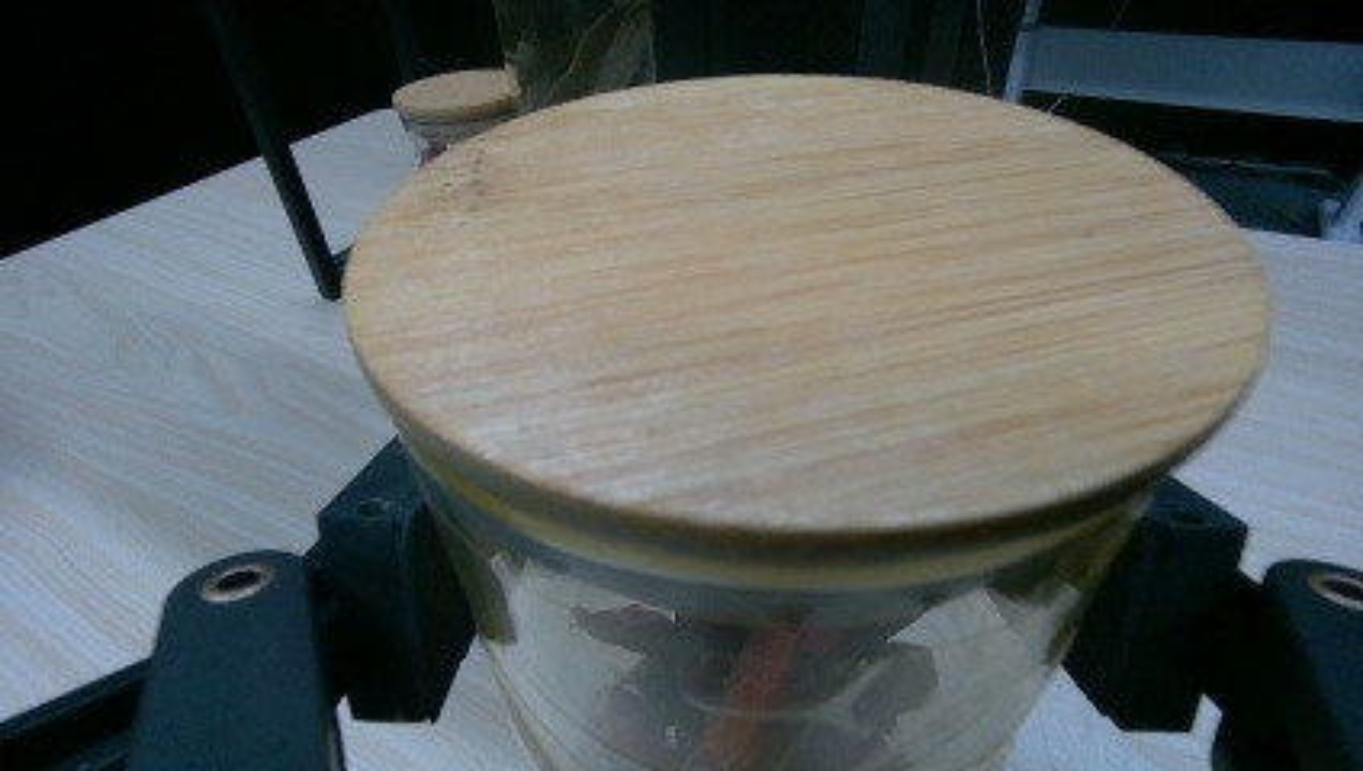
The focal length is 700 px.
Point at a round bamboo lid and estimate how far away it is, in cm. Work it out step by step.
Position in the image: (805, 290)
Edges: (356, 344), (1264, 299)
Apparent size = √((1264 − 356)² + (344 − 299)²) = 909 px
Real size ≈ 6.8 cm
Depth = focal length × real size / apparent size = 700 × 6.8 / 909 = 5.2 cm
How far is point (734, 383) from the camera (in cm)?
4.7
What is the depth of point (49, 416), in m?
0.326
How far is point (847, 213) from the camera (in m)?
0.064
